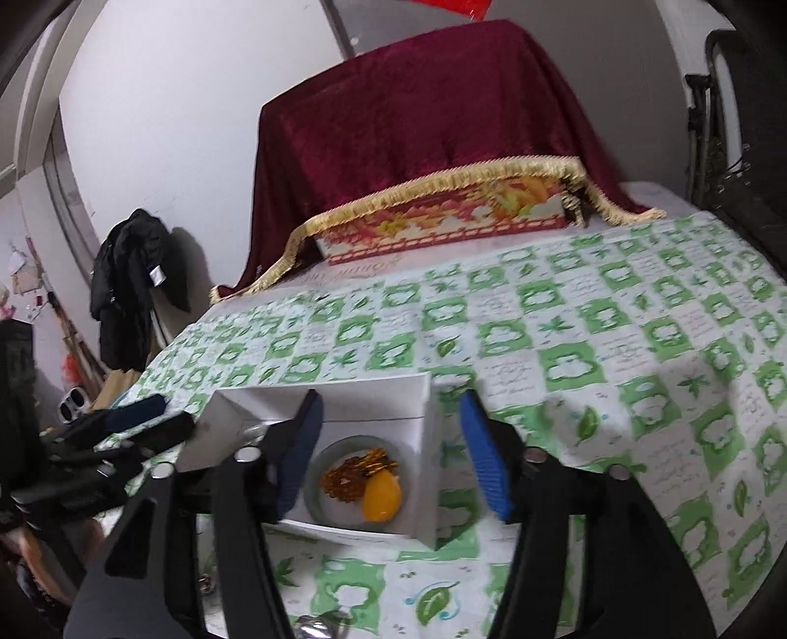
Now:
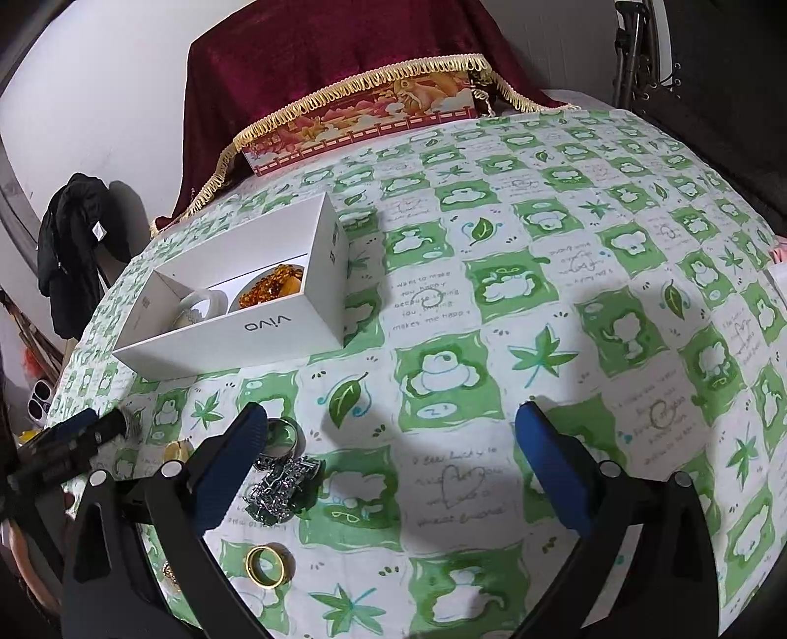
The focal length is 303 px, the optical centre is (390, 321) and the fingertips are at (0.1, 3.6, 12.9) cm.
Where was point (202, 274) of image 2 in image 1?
[273, 410]
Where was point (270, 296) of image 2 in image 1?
[358, 483]
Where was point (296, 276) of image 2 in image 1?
[392, 471]
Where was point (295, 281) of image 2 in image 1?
[391, 479]
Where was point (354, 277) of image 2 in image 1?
[452, 470]
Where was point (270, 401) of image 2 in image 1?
[353, 588]
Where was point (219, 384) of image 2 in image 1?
[294, 549]
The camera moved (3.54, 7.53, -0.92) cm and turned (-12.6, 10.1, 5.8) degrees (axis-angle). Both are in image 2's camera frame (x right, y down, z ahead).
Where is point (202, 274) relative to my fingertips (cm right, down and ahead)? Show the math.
Match in image 1: (273, 410)
Lens distortion: too large to triangulate
Depth by eye ≈ 22.5 cm
Right of the camera ≈ -16.4 cm
Down from the camera ≈ -4.1 cm
From the fingertips = (right, down, depth) − fingertips = (-16.4, -4.1, 22.5) − (0.1, 3.6, 12.9) = (-16.5, -7.7, 9.6) cm
Between the fingers? no
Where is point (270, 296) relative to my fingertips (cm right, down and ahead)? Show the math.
Match in image 1: (358, 483)
Lens distortion: too large to triangulate
Depth by eye ≈ 17.7 cm
Right of the camera ≈ -7.4 cm
Down from the camera ≈ -1.6 cm
From the fingertips = (right, down, depth) − fingertips = (-7.4, -1.6, 17.7) − (0.1, 3.6, 12.9) = (-7.5, -5.2, 4.8) cm
Between the fingers? no
